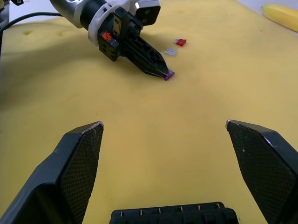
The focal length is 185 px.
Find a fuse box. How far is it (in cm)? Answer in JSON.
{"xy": [173, 215], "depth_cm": 13.0}
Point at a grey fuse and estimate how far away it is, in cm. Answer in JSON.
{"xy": [170, 52], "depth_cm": 29.7}
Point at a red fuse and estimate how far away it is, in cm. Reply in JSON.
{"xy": [181, 42], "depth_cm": 31.6}
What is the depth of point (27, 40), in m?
0.30
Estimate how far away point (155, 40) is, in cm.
31.7
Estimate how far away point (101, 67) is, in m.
0.26
